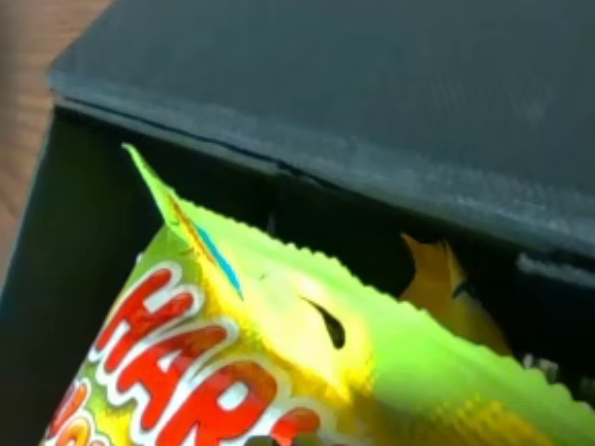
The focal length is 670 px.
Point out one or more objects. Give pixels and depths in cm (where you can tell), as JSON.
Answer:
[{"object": "packet", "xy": [509, 440], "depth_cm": 9.2}, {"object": "dark lid", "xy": [550, 58]}]

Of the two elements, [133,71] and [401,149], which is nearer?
[401,149]

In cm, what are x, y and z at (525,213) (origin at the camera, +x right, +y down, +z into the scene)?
(2.5, -0.1, 7.3)

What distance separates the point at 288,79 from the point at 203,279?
0.045m

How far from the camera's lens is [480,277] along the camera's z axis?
0.390 feet

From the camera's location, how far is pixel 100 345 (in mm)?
138

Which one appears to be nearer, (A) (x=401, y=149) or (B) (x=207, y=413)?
(A) (x=401, y=149)

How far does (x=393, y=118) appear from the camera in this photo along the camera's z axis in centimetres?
9.1

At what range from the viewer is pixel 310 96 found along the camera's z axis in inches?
4.02

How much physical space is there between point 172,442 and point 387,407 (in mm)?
41

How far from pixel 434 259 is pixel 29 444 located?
0.109m

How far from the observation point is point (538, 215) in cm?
7.2

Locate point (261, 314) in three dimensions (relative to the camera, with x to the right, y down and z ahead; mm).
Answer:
(-6, 16, 120)

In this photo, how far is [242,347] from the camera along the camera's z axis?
0.121m

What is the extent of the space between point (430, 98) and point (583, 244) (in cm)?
3.0

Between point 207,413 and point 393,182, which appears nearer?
point 393,182

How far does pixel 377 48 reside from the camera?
10.0 centimetres

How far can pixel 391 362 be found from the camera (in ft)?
0.339
